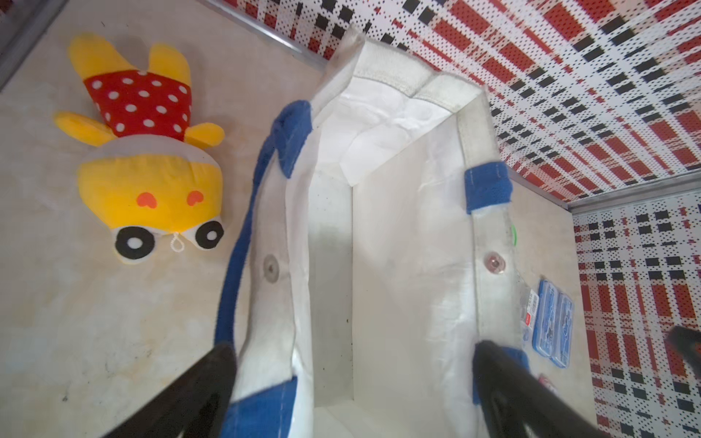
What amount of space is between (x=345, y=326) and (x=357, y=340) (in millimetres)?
25

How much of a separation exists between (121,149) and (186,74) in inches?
4.73

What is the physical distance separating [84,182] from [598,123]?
0.846m

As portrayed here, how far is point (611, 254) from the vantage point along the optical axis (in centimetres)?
68.9

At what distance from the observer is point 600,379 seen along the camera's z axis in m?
0.652

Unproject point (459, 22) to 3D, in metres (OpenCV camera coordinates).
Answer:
(0.171, -0.291, 0.394)

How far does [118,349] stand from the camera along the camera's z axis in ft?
0.818

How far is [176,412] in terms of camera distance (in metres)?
0.064

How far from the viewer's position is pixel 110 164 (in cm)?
21.6

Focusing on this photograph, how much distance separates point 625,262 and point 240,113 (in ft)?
3.242

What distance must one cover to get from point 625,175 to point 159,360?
1063 mm

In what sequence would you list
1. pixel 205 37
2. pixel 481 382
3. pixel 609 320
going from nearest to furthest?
pixel 481 382 < pixel 205 37 < pixel 609 320

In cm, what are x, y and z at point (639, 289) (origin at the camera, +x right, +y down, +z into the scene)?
(73.9, 17.7, 63.0)

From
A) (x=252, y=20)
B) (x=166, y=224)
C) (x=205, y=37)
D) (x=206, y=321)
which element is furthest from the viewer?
(x=252, y=20)

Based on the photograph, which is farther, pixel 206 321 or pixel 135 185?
pixel 206 321

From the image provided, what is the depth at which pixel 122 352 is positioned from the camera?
25.0 centimetres

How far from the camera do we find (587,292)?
2.343 ft

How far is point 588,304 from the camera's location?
27.84 inches

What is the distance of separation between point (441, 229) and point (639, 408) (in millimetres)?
814

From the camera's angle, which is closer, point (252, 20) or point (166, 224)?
point (166, 224)

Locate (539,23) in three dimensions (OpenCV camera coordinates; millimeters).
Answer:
(287, -277, 376)

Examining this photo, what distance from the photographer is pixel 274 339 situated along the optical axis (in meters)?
0.121

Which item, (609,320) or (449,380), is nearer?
(449,380)
